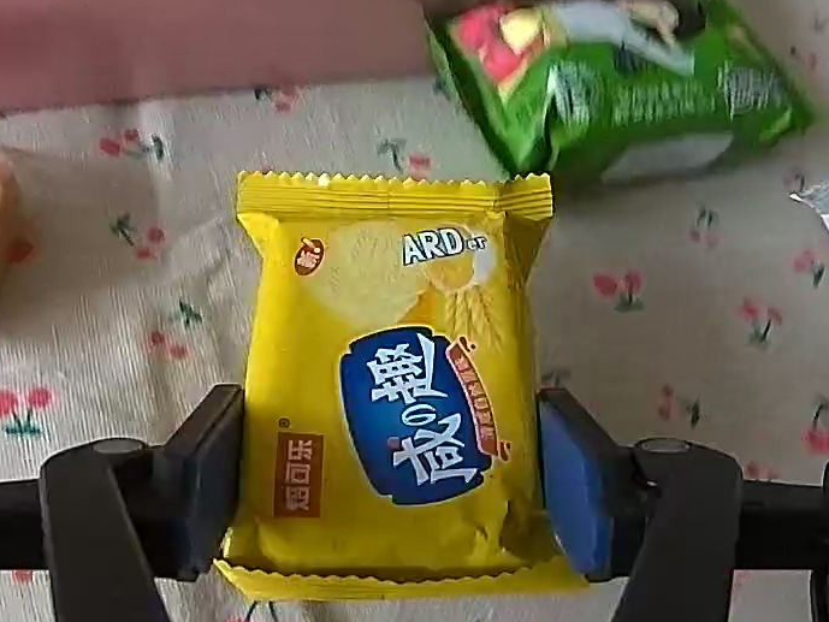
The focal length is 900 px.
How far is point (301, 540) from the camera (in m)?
0.132
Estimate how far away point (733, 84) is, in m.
0.237
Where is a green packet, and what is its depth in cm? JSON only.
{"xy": [580, 90], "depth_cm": 21.8}
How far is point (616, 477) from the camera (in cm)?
10.1
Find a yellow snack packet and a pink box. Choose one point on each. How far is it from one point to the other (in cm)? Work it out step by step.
Yellow snack packet: pixel (394, 367), depth ≈ 15.0 cm
Pink box: pixel (93, 35), depth ≈ 21.7 cm
Gap across the image ≈ 10.3 cm
Depth gap = 21.7 - 15.0 = 6.7 cm
Total distance = √(gap across the image² + depth gap²) = √(10.3² + 6.7²) = 12.3 cm
